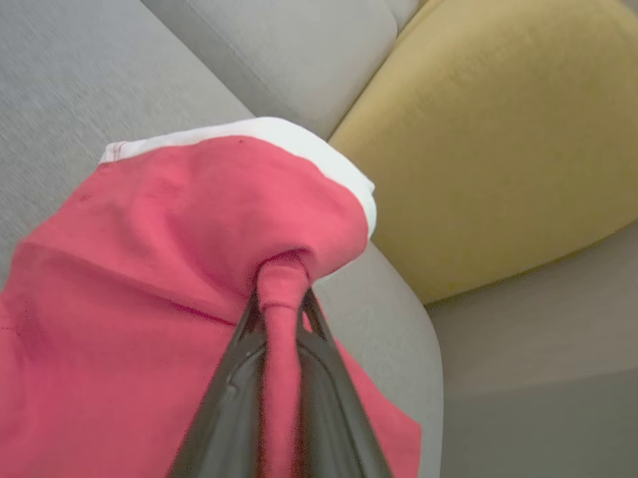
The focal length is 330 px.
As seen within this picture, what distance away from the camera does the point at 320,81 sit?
0.595 meters

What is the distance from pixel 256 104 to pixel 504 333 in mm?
467

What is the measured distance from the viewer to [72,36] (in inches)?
8.91

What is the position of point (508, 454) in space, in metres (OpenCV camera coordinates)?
(0.238, 0.270, 0.411)

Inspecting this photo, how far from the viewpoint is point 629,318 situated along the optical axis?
0.366m

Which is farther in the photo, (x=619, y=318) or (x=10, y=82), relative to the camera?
(x=619, y=318)

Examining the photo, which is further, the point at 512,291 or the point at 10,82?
the point at 512,291

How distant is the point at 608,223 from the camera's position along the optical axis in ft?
1.387

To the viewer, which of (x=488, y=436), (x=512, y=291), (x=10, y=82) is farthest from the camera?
(x=512, y=291)

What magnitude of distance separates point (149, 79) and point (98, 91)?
0.057m

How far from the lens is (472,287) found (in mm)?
531

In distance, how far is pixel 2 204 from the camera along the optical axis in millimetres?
146

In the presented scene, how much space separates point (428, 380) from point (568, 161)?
28.2 cm

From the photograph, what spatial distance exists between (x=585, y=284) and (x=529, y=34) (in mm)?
294

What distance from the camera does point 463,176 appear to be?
1.377 feet

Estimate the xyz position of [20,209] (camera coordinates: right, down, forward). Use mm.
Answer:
(-154, -16, 150)

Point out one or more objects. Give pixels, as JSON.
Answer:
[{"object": "garment", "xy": [131, 252]}]

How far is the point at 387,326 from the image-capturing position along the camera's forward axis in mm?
358
